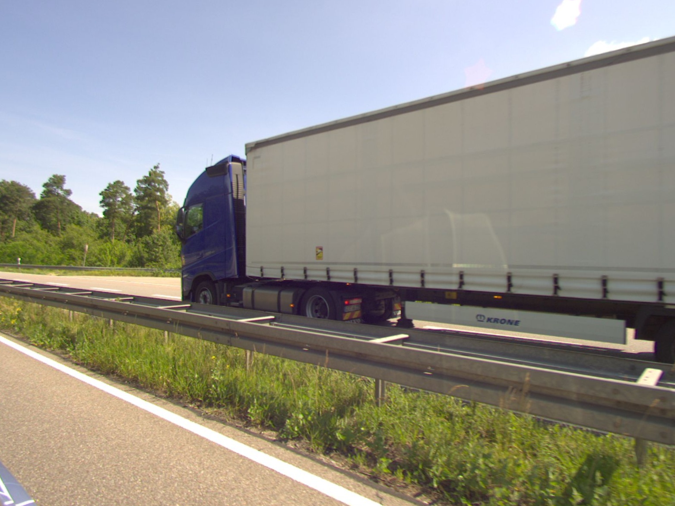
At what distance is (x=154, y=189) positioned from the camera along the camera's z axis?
240ft

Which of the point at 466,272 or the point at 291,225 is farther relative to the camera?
the point at 291,225

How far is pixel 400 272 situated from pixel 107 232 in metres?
84.3

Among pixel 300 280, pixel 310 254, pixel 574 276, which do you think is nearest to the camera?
pixel 574 276

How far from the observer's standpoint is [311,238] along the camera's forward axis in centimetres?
1022

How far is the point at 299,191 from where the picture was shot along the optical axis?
1001 centimetres

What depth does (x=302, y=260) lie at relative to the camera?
10.3 m

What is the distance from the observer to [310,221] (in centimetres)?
1023

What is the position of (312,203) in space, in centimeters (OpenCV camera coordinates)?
(-62, -117, 1038)

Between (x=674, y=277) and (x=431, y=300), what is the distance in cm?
423

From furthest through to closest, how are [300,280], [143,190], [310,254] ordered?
[143,190], [310,254], [300,280]

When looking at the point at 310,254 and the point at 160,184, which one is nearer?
the point at 310,254

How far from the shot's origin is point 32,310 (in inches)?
367

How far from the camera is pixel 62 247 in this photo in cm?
6734

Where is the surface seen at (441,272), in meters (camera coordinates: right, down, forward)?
(1.62, 0.30, 6.73)

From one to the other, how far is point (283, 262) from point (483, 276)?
4169 mm

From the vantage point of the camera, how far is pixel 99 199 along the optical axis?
77.3m

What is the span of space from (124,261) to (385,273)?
36.6 meters

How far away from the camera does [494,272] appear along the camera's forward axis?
631 cm

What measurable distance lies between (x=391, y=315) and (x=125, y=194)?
271 ft

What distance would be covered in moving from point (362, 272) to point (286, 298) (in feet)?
7.18

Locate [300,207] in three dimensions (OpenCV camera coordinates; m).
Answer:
(-0.85, -1.01, 9.95)

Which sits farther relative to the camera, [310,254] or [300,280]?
[310,254]
